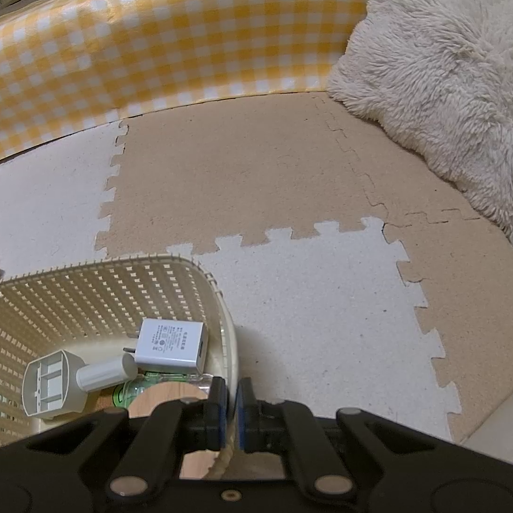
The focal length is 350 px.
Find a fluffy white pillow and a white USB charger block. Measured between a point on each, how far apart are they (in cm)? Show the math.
Fluffy white pillow: pixel (480, 71), depth ≈ 21.7 cm
White USB charger block: pixel (173, 347), depth ≈ 23.8 cm
Offset across the image ≈ 37.4 cm
Depth offset = 23.8 - 21.7 = 2.1 cm
Total distance = sqrt(offset across the image^2 + depth offset^2) = sqrt(37.4^2 + 2.1^2) = 37.5 cm
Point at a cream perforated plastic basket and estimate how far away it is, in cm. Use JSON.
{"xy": [86, 309], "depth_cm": 24.5}
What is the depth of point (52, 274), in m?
0.212
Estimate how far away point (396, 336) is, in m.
0.259
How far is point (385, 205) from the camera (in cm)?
32.7
